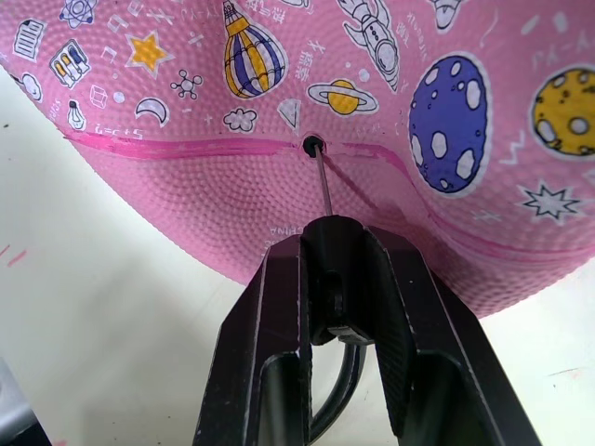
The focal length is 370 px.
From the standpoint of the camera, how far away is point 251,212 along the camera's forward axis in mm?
115

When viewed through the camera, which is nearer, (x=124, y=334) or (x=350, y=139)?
(x=350, y=139)

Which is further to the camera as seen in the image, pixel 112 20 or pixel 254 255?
pixel 254 255

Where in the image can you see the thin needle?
(320, 180)

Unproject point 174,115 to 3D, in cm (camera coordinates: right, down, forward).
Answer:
(-3.4, -2.8, 9.9)

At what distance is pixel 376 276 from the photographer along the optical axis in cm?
7.9

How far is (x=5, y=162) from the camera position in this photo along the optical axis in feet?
0.736

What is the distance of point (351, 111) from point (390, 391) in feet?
0.256

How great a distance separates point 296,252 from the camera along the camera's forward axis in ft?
0.265

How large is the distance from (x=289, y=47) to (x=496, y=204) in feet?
0.248

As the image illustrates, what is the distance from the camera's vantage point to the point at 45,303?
0.212 meters

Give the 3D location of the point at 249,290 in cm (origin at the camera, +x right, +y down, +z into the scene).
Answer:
(-0.9, 1.4, 7.2)

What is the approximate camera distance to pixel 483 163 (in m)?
0.062

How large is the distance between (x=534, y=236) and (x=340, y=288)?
0.124 feet

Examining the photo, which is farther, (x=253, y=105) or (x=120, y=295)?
(x=120, y=295)

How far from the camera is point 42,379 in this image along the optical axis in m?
0.209

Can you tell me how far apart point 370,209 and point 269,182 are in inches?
1.31

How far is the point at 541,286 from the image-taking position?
2.83 inches
